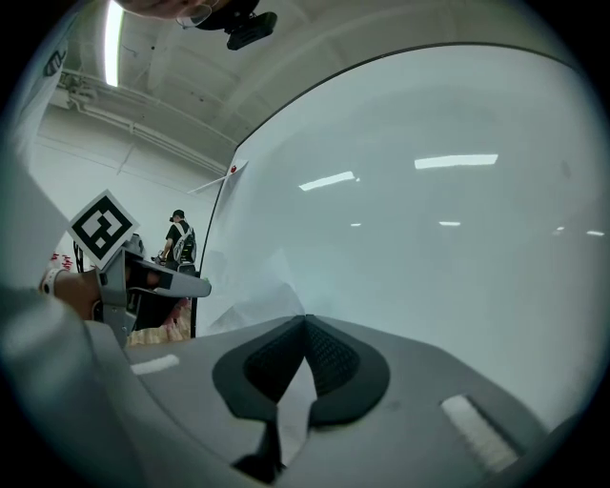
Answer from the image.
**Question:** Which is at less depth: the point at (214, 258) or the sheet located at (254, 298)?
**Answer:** That would be the sheet located at (254, 298).

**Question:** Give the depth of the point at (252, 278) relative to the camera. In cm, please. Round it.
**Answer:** It's roughly 23 centimetres from the lens.

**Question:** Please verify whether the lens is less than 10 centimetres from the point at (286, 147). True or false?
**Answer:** false

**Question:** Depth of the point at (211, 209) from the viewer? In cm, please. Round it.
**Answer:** Around 250 centimetres.

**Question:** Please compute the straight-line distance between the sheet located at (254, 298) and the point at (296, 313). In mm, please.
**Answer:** About 91 millimetres apart.

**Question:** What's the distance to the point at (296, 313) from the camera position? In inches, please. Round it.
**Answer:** Its depth is about 6 inches.

